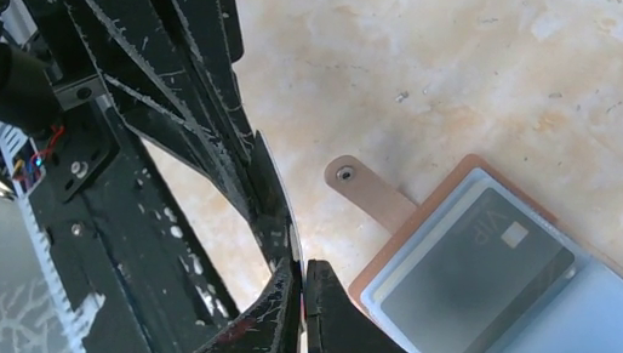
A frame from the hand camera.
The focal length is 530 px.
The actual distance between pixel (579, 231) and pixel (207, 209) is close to 9 inches.
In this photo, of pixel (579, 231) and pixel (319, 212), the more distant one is pixel (319, 212).
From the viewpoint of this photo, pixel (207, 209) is 15 inches away.
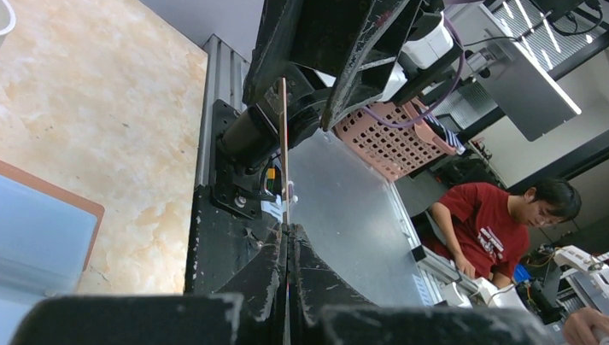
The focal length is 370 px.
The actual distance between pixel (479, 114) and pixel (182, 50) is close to 187 inches.
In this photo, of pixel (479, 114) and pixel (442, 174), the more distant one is pixel (442, 174).
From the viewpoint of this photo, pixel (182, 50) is 22 inches away.
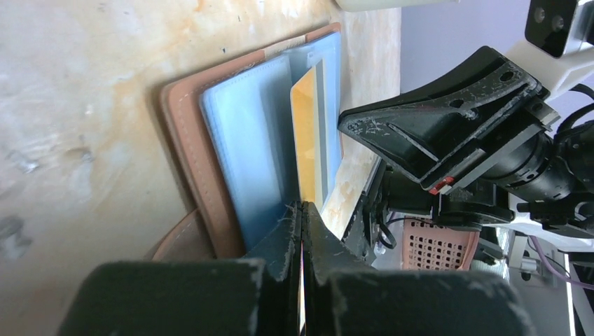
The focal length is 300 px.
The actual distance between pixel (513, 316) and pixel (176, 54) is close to 4 inches.
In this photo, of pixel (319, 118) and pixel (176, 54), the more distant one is pixel (319, 118).
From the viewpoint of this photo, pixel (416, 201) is 16 inches away.
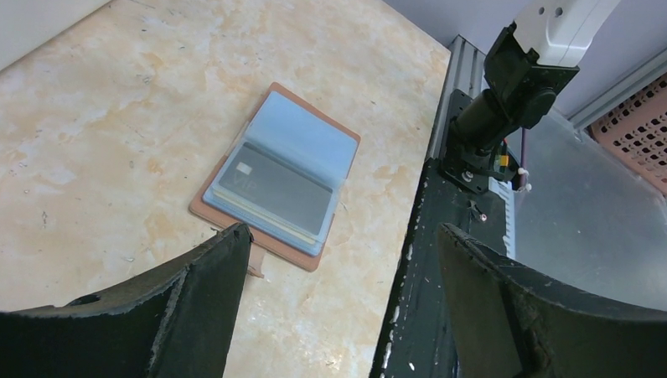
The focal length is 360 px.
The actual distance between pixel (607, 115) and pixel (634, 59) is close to 4 inches.
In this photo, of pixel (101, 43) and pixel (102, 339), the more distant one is pixel (101, 43).
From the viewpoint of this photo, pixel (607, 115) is 28 inches away.
